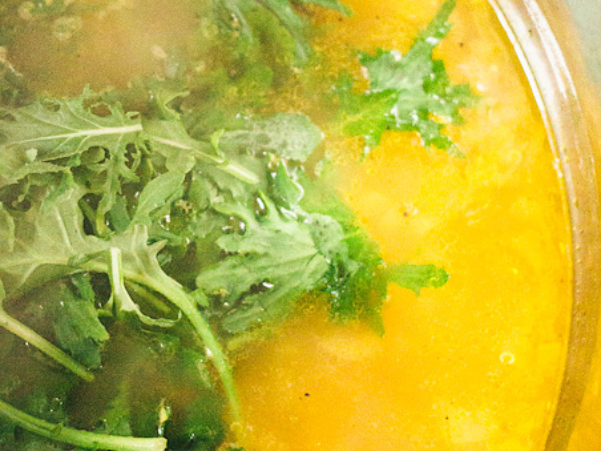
The kale stem at column 40, row 423 and the dark green leafy greens at column 407, row 91: distance? (Unit: millimeters) Answer in a sentence.
The kale stem at column 40, row 423 and the dark green leafy greens at column 407, row 91 are 121mm apart.
How far away does the kale stem at column 40, row 423 sit from the point where this was shot? (Unit: millimeters) Answer in a sentence.
The kale stem at column 40, row 423 sits 353mm from the camera.
Would the dark green leafy greens at column 407, row 91 go between two walls 10mm apart? Answer yes or no.
No.
